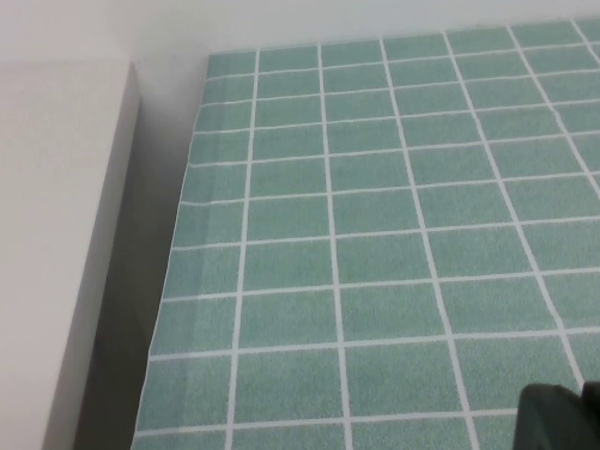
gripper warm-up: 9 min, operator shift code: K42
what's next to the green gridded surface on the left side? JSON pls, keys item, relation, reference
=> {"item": "white raised block or ledge", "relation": "next to", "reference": "green gridded surface"}
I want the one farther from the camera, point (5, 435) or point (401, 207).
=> point (401, 207)
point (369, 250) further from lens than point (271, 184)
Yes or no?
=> no
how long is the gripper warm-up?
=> The gripper warm-up is 9 min.
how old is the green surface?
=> can't tell from a photo
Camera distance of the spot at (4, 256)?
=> 365 millimetres
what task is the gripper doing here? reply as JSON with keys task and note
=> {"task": null, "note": "no clear task, nothing is being handled in view"}
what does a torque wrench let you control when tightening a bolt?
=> the tightening torque
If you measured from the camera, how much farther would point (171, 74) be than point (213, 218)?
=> 155 millimetres
